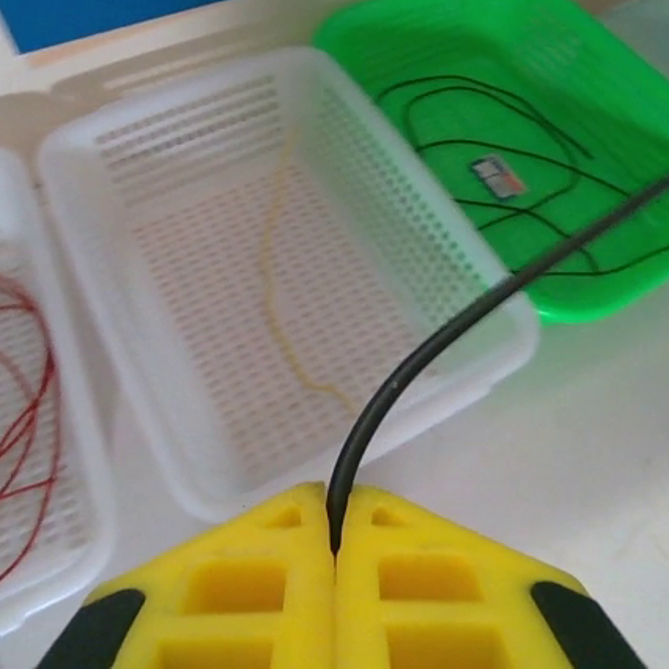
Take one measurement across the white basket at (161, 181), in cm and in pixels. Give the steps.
Real size ≈ 26.5 cm
Opposite edges: (106, 342), (438, 187)
Size in pixels = sqrt((438 - 106)^2 + (342 - 187)^2) = 366 px
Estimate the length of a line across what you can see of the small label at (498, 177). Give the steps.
Real size ≈ 5.2 cm
Opposite edges: (481, 158), (515, 196)
Size in pixels = sqrt((515 - 481)^2 + (196 - 158)^2) = 51 px
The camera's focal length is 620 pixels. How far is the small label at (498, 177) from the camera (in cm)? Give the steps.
Depth = focal length * real size / size in pixels = 620 * 5.2 / 51 = 63.2 cm
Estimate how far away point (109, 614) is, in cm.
6.0
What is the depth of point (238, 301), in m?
0.533
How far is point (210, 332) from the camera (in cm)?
51.8
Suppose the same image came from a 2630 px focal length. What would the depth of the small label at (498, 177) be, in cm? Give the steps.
Depth = focal length * real size / size in pixels = 2630 * 5.2 / 51 = 268.2 cm
